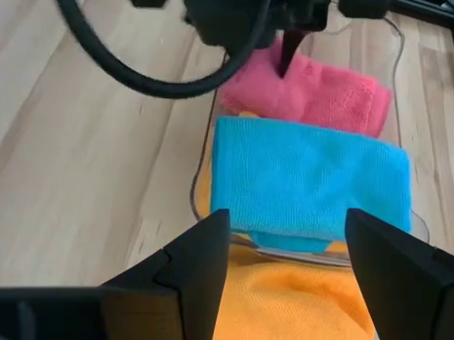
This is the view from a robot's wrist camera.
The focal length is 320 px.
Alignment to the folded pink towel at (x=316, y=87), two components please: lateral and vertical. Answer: Right: 4.6 cm; up: 1.5 cm
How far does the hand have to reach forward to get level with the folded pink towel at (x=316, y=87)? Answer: 25.1 cm
